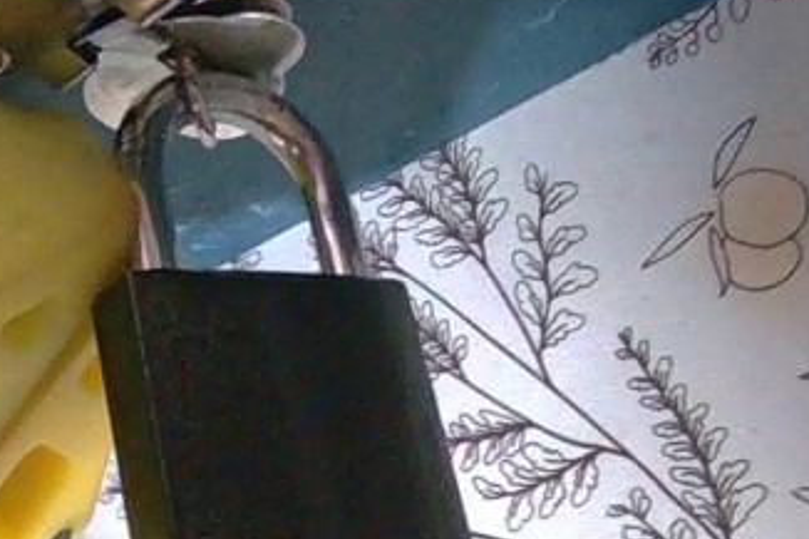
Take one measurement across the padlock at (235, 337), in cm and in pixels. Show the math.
Real size ≈ 2.6 cm
Opposite edges: (102, 369), (406, 297)
Size in pixels = √((406 - 102)² + (369 - 297)²) = 312 px
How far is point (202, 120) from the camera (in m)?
0.082
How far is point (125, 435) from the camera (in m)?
0.074
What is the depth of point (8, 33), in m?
0.073
